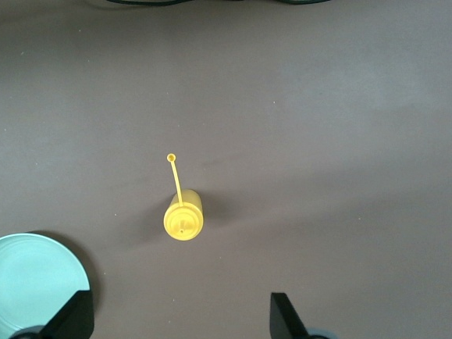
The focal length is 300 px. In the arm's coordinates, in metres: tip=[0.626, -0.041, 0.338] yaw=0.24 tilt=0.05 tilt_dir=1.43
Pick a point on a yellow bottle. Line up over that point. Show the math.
Yellow bottle: at (183, 219)
Going straight down, the gripper lands at: (190, 228)
Gap right in the image ~ -0.008 m
Gap up in the image ~ 0.011 m
Image right, in the arm's axes = (cos(yaw), sin(yaw)) = (cos(0.24), sin(0.24)) = (0.971, 0.238)
Image up, in the arm's axes = (-sin(yaw), cos(yaw)) = (-0.238, 0.971)
Move = gap right * image right + gap up * image up = -0.008 * (0.971, 0.238) + 0.011 * (-0.238, 0.971) = (-0.010, 0.009) m
Target = tip + move = (0.626, -0.041) + (-0.010, 0.009) = (0.616, -0.032) m
Distance to move = sqrt((-0.010)**2 + 0.009**2) = 0.013 m
Lined up before moving (within 0.02 m)? 0.013 < 0.02, so yes
